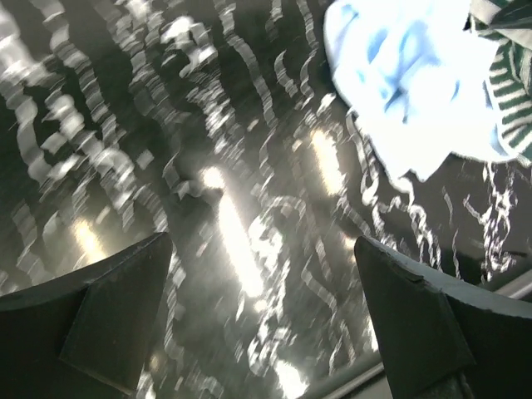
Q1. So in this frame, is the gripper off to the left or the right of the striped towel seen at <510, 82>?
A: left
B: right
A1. A

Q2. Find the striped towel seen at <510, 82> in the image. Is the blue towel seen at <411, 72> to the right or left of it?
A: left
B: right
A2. A

